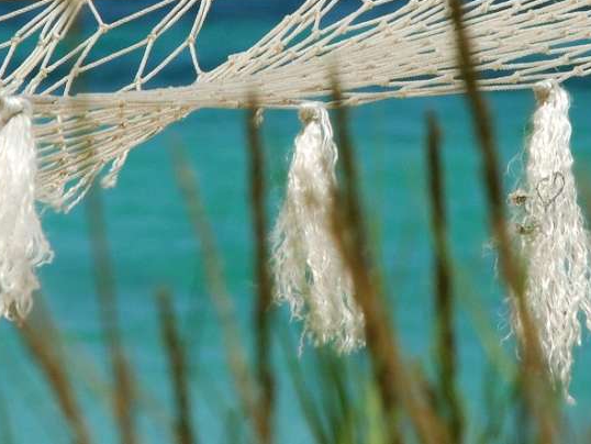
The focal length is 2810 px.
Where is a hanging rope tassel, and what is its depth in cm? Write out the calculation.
Location: (559, 242)
Endpoints: (542, 84), (566, 387)
Apparent size = √((566 − 542)² + (387 − 84)²) = 304 px
Real size ≈ 17.7 cm
Distance from the camera = focal length × real size / apparent size = 2810 × 17.7 / 304 = 163.6 cm
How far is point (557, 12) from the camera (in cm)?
164.6
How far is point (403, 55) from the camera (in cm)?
162.2
